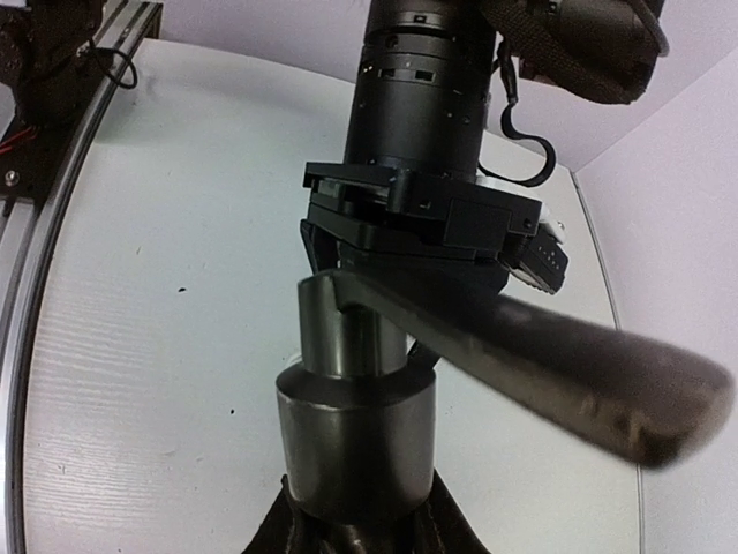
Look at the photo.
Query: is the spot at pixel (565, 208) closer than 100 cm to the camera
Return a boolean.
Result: true
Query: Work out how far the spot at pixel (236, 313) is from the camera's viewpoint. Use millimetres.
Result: 305 mm
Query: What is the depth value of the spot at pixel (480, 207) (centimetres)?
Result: 12.2 cm
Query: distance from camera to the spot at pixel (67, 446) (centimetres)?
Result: 21.1 cm
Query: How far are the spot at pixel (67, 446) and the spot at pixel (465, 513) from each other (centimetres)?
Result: 33.5 cm
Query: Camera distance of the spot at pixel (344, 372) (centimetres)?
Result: 7.0 cm
